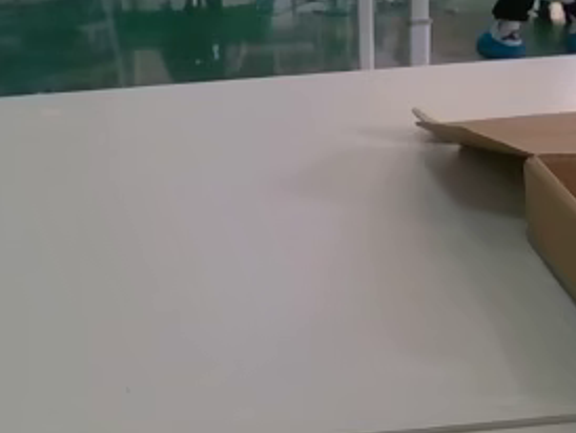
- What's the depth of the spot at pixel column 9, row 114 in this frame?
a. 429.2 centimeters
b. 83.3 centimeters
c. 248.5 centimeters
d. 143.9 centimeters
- b. 83.3 centimeters
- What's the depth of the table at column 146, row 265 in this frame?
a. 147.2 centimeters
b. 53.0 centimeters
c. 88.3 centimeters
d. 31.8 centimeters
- b. 53.0 centimeters
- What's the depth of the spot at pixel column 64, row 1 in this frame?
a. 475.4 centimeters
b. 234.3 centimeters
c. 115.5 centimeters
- a. 475.4 centimeters
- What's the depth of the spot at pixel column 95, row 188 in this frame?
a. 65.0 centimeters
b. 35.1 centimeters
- a. 65.0 centimeters
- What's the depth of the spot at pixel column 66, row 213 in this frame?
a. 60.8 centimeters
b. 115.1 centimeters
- a. 60.8 centimeters
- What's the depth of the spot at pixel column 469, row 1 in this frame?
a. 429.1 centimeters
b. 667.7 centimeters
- a. 429.1 centimeters
